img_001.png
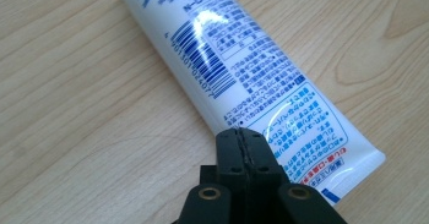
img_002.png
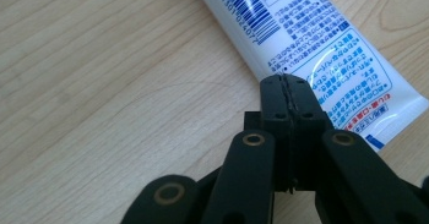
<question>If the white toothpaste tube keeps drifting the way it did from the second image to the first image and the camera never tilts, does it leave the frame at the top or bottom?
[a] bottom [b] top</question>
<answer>a</answer>
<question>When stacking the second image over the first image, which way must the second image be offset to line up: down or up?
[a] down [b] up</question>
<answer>a</answer>
